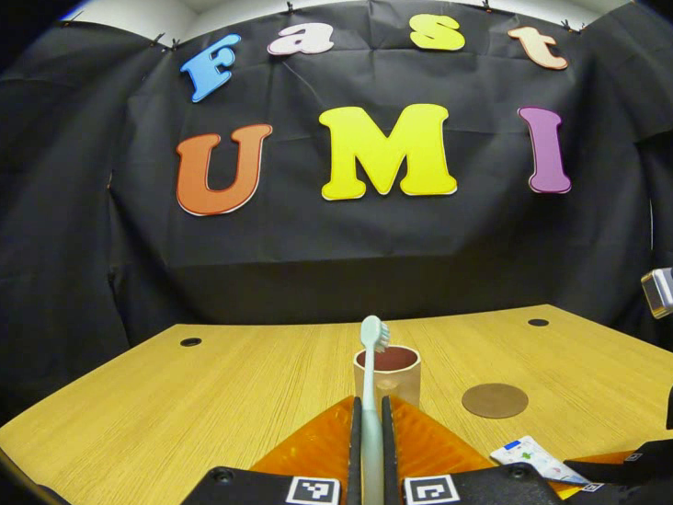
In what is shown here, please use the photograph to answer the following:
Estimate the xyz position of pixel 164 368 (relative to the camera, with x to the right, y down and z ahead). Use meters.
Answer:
(-0.322, 0.224, 0.429)

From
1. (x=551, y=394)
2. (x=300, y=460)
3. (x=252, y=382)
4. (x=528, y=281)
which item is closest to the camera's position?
(x=300, y=460)

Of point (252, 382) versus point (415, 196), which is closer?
point (252, 382)

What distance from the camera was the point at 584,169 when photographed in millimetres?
603

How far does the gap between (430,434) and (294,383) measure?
0.350 m

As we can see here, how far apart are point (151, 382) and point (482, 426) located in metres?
0.491

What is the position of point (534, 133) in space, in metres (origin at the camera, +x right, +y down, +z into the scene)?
(0.530, -0.397, 0.621)

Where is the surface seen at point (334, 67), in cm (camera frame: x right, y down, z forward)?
(-2.9, -62.3, 70.9)

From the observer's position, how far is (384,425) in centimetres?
9.9

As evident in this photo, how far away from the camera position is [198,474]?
0.185 meters

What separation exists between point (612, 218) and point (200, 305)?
1.203 metres

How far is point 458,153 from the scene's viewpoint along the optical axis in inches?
26.25

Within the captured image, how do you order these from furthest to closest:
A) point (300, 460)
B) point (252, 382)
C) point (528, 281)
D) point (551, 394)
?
point (528, 281) → point (252, 382) → point (551, 394) → point (300, 460)

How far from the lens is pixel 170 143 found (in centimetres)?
74.4

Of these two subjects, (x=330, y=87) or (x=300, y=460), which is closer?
(x=300, y=460)

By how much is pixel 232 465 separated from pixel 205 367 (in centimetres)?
26.6

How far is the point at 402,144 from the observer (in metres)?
0.684

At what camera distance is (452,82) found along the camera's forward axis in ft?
2.208

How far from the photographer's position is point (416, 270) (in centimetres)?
66.9

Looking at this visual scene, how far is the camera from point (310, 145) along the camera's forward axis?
709mm

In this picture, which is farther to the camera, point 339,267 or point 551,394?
point 339,267

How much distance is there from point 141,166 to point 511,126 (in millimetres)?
1075

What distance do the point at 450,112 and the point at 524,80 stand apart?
0.340m
